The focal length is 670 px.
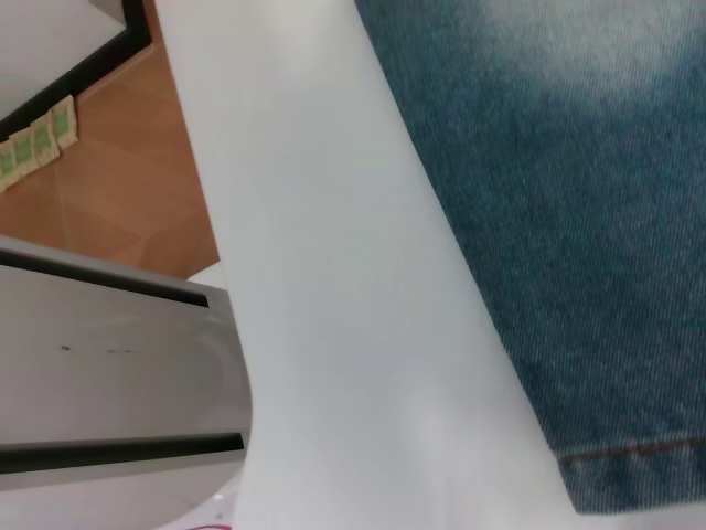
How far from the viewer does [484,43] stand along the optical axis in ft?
0.78

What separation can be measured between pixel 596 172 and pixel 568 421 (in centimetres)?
7.9

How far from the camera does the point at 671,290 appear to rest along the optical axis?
19.9 centimetres

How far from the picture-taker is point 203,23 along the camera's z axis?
299mm

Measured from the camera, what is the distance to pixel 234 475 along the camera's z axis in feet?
2.27

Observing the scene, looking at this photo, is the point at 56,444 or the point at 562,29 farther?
the point at 56,444

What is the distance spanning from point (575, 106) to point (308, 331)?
122 mm

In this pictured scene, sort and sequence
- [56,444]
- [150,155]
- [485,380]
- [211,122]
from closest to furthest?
1. [485,380]
2. [211,122]
3. [56,444]
4. [150,155]

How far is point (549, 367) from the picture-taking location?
20.8 cm

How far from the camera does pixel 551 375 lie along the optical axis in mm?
208

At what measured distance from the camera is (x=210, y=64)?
293 mm

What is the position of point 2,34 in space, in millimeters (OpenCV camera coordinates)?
(-666, -431, 1253)

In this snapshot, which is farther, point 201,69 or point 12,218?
point 12,218

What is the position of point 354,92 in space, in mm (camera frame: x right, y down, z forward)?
(-2, -67, 259)

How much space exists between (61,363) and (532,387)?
38.9 cm

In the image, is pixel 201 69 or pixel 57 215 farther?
pixel 57 215

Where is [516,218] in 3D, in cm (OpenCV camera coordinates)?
(5.2, -1.6, 22.2)

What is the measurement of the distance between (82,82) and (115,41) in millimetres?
125

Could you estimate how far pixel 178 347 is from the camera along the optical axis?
617 mm

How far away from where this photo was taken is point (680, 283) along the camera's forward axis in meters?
0.20

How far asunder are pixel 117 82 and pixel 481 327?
1.35 metres

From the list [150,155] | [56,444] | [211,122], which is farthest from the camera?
[150,155]

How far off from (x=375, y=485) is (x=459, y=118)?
130 millimetres
